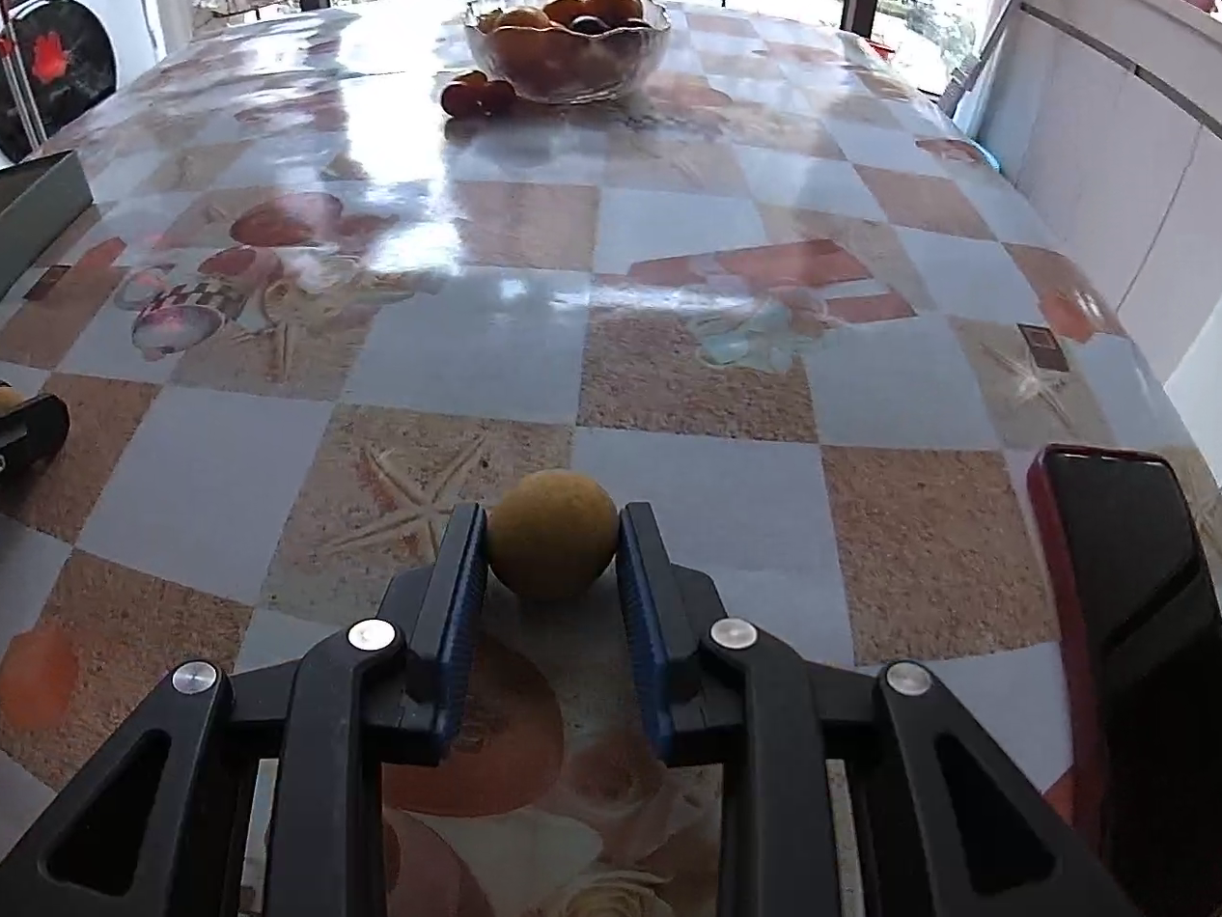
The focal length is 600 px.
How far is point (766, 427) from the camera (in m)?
0.151
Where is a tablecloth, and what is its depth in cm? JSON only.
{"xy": [660, 258], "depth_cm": 20.4}
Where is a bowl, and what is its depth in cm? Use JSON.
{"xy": [569, 50], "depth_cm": 28.4}
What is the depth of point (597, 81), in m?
0.301
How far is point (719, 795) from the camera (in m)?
0.088
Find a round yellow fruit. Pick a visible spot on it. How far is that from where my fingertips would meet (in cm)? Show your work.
Where the fingertips would meet: pixel (552, 540), depth: about 12.9 cm
Round yellow fruit: pixel (554, 533), depth: about 10.6 cm
Forward = object depth - fingertip depth = 10.6 - 12.9 = -2.3 cm
Right of the fingertips: about 0.0 cm
Down from the fingertips: about -0.8 cm
Distance = sqrt(forward^2 + right^2 + down^2) = sqrt((-2.3)^2 + 0.0^2 + (-0.8)^2) = 2.4 cm
